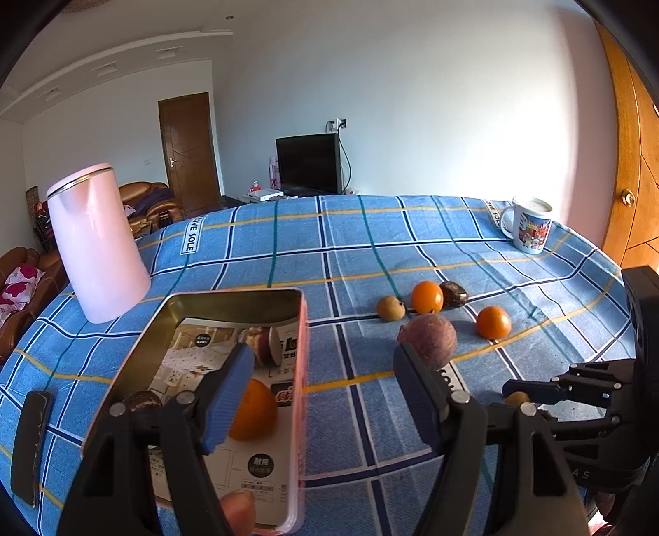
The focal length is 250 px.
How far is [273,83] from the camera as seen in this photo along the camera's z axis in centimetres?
190.2

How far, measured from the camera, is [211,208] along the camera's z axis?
385.9cm

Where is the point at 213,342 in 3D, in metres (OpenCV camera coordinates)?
(-0.111, 0.061, 0.236)

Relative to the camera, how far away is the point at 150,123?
104.95 inches

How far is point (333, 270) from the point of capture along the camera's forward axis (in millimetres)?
345

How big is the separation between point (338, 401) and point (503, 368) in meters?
0.159

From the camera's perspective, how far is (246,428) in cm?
13.5

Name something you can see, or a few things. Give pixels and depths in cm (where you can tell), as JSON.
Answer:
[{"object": "pink kettle", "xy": [97, 243]}, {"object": "printed mug", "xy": [531, 225], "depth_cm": 34.1}, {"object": "dark fruit", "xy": [142, 402]}, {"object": "small brown fruit", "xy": [518, 398], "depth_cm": 13.3}, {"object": "reddish fruit", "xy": [430, 341], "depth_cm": 17.3}, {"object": "pink tin box", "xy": [303, 371]}]

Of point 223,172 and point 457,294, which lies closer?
point 457,294

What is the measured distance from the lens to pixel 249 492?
11.5 cm

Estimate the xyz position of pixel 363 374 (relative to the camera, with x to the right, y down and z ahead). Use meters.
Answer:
(0.035, 0.077, 0.198)

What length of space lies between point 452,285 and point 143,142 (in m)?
4.412

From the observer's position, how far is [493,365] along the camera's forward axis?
188 millimetres

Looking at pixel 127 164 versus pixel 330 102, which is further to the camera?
pixel 127 164

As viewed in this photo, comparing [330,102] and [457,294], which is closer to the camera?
[457,294]

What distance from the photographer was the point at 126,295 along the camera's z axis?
0.285 m

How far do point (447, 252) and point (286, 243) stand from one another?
0.263 m

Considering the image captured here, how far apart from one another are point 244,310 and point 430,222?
1.186 feet
